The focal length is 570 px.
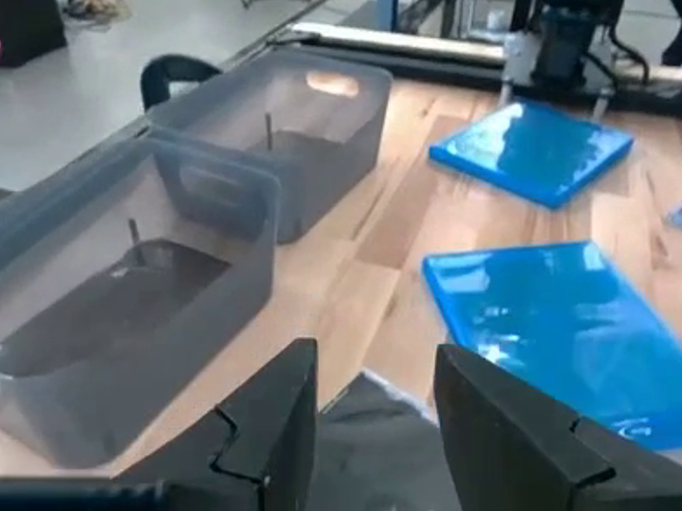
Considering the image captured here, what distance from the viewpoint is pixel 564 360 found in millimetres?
340

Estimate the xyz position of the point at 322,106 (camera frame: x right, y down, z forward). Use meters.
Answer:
(-0.019, -0.153, 0.584)

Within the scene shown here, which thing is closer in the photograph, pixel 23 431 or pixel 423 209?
pixel 23 431

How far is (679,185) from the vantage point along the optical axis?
53.0 cm

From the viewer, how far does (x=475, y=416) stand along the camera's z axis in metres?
0.085

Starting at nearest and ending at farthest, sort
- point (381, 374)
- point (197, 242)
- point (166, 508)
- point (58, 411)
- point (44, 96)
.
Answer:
point (166, 508), point (58, 411), point (381, 374), point (197, 242), point (44, 96)

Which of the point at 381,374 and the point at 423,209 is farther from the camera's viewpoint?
the point at 423,209

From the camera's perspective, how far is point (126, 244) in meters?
0.417

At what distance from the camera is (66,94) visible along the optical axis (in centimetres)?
296.3

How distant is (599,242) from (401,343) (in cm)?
20.4

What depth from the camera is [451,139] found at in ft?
1.881

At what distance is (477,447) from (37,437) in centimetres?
26.2

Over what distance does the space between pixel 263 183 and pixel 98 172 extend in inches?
4.72

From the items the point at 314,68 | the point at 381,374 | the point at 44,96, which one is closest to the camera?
the point at 381,374

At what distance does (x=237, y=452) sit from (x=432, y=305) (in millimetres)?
337

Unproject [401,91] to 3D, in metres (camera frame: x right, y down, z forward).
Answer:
(0.074, -0.203, 0.704)

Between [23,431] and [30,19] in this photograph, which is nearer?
[23,431]

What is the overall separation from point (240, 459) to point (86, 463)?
0.877ft

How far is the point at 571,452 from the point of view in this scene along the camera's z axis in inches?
2.54

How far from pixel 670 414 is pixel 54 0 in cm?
394.8

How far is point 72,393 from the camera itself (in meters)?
0.252

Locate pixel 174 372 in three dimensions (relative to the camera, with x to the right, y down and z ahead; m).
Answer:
(-0.094, 0.067, 0.316)

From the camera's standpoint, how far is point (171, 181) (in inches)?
16.63
